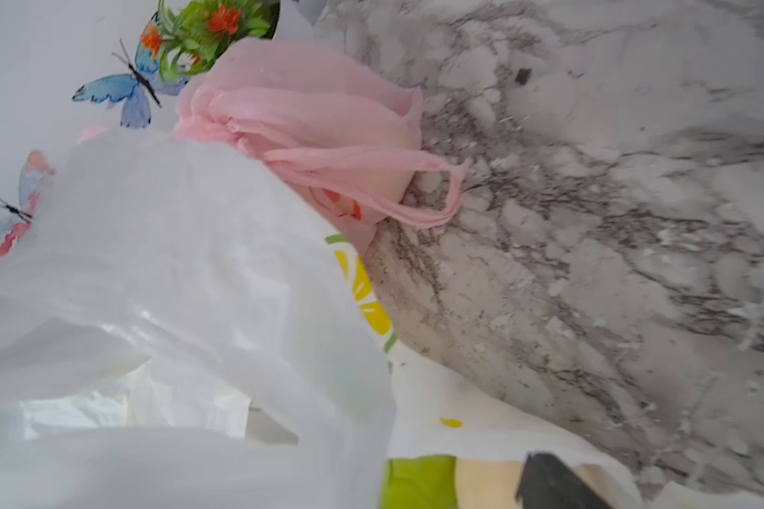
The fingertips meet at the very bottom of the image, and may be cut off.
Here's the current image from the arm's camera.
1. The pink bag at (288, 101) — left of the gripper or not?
Yes
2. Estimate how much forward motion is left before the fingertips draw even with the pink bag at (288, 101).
27.6 centimeters
